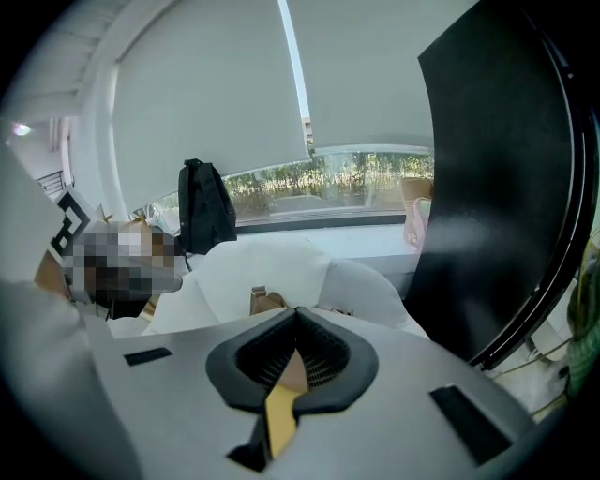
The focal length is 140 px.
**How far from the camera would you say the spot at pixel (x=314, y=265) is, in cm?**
39.7

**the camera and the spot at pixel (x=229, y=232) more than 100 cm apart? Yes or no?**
no

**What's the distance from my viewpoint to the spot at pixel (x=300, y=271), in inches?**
15.7

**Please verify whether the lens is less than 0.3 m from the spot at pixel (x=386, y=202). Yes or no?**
no

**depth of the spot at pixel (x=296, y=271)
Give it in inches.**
15.7

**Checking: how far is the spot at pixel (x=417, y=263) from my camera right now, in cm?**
42.3

